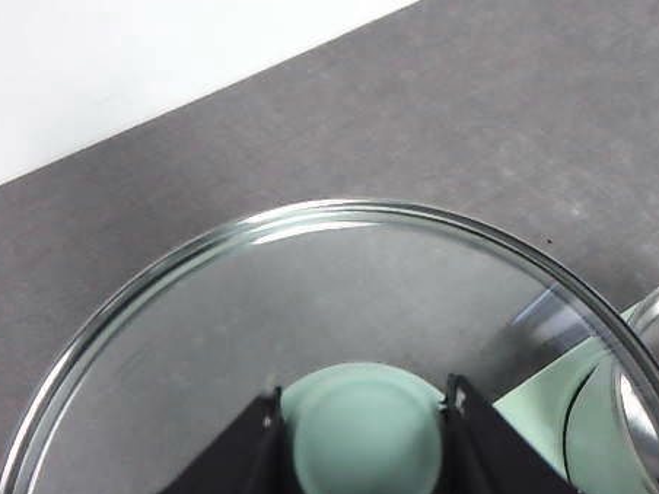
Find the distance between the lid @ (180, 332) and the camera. That's 47.3 centimeters.
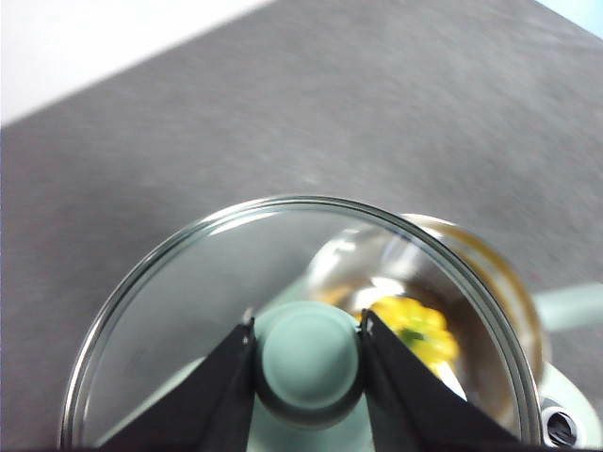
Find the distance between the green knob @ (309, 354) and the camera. That's 10.8 centimeters.
